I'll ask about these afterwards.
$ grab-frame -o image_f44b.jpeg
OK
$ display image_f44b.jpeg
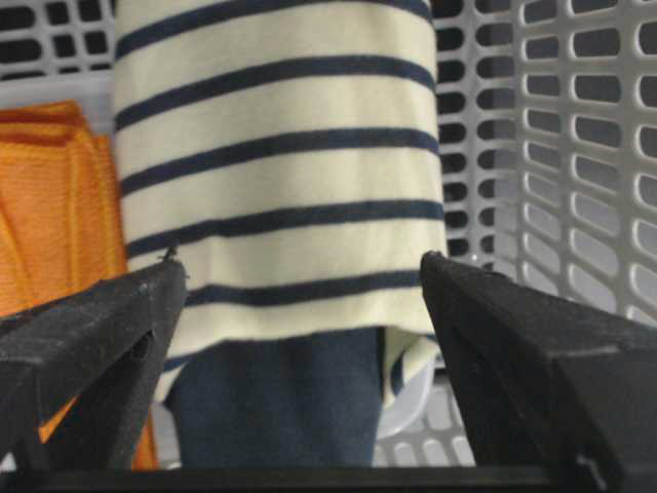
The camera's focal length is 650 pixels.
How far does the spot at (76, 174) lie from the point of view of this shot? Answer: 0.225 metres
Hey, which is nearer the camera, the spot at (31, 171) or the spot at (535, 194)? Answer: the spot at (31, 171)
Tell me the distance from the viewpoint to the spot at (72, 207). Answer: 0.227 metres
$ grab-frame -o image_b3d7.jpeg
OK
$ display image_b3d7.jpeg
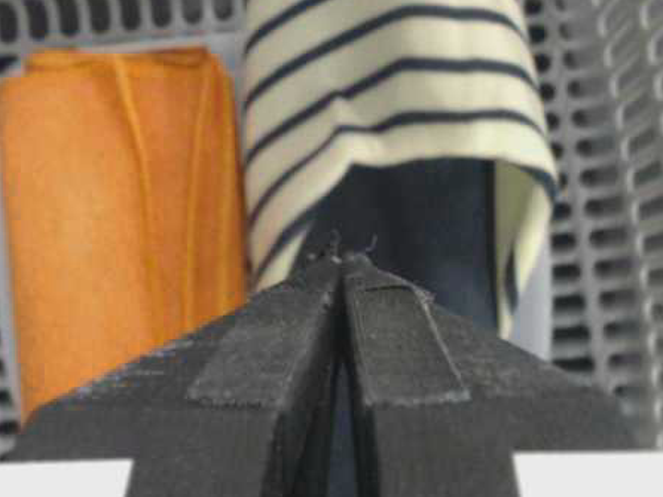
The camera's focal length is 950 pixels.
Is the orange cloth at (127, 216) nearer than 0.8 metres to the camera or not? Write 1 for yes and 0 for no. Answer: 1
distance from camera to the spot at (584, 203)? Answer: 0.450 metres
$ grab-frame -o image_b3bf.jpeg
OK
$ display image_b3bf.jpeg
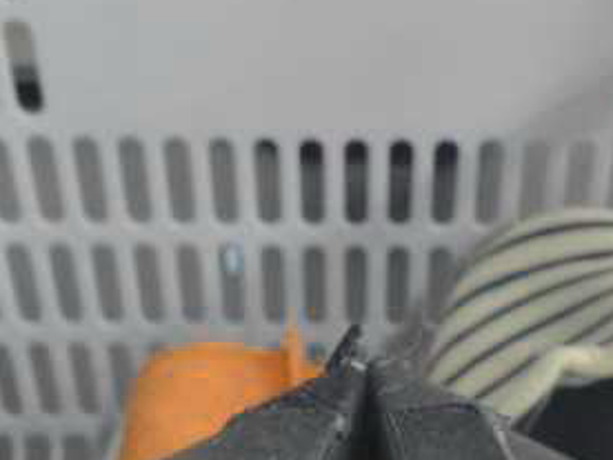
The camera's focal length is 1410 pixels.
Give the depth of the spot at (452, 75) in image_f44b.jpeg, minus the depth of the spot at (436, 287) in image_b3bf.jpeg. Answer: -0.234 metres
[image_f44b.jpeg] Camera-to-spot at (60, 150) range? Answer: 0.221 metres
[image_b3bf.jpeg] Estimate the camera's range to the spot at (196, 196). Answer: 0.511 metres
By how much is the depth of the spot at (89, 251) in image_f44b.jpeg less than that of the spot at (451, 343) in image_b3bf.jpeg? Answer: 0.207 metres
